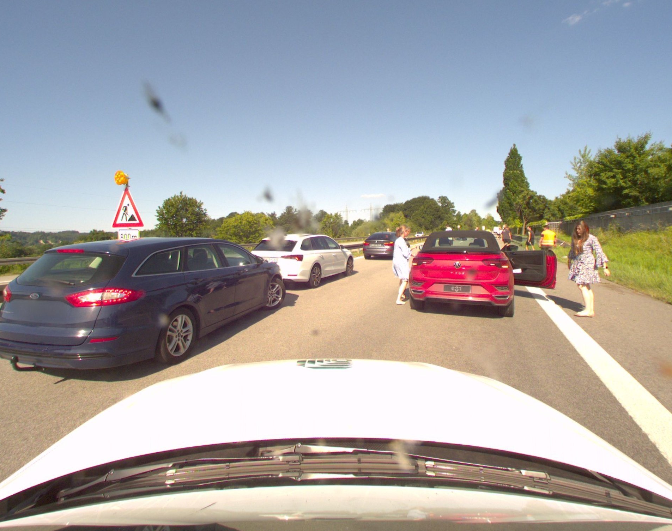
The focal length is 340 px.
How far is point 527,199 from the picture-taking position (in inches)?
1850

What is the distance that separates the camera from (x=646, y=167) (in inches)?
869

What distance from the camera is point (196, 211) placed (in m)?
38.4

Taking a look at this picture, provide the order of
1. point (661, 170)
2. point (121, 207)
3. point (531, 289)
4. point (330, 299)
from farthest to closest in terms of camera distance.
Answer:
point (661, 170)
point (531, 289)
point (121, 207)
point (330, 299)

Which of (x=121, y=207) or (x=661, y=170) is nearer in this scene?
(x=121, y=207)

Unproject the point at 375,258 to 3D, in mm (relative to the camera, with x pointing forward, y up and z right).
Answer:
(18818, 415, 2091)

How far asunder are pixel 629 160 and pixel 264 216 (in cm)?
3839

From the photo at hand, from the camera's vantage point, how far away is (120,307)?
341 centimetres

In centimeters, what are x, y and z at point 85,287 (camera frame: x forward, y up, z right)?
(335, -22, -252)

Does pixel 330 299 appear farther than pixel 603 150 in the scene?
No

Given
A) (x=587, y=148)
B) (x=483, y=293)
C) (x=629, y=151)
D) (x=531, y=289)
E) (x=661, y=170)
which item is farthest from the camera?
(x=587, y=148)

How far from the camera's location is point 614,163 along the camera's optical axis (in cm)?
2341

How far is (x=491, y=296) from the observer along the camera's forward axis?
5803 mm

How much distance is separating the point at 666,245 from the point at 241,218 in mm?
42461

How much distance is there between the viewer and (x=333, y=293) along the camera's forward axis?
8.52m

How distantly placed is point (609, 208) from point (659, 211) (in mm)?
12740

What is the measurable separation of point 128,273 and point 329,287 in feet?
20.7

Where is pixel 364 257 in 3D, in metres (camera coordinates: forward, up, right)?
(18.39, 0.46, 1.50)

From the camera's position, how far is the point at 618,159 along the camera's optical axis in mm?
23086

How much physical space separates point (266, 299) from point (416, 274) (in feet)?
9.37

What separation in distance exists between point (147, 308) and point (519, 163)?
6337 centimetres

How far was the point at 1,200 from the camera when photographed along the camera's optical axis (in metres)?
19.3

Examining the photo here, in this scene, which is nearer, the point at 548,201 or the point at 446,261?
the point at 446,261
